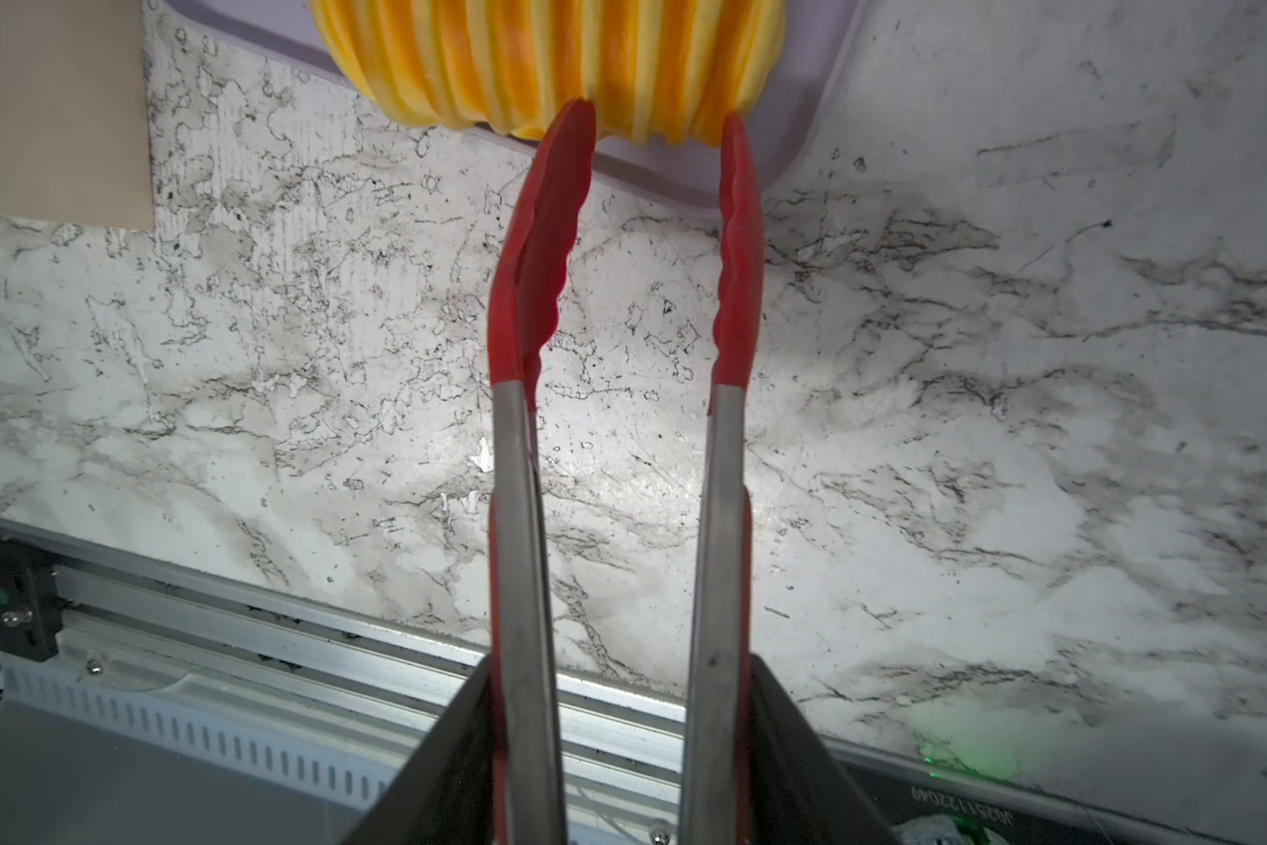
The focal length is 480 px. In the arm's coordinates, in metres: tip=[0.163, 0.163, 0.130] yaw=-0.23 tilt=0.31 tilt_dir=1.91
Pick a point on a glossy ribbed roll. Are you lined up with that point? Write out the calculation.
Glossy ribbed roll: pixel (456, 62)
Going straight down, the gripper lands at: (664, 472)
Error right in the image: about -0.061 m
Error up in the image: about 0.135 m
Image right, in the arm's axes = (cos(yaw), sin(yaw)) = (cos(-0.23), sin(-0.23)) = (0.974, -0.228)
Image up, in the arm's axes = (-sin(yaw), cos(yaw)) = (0.228, 0.974)
Move = error right * image right + error up * image up = -0.061 * (0.974, -0.228) + 0.135 * (0.228, 0.974) = (-0.029, 0.145) m
Goal = tip + move = (0.163, 0.163) + (-0.029, 0.145) = (0.134, 0.308) m
Length of the move = sqrt((-0.029)^2 + 0.145^2) = 0.148 m
Lined up (within 0.02 m)? 0.148 >= 0.02, so no
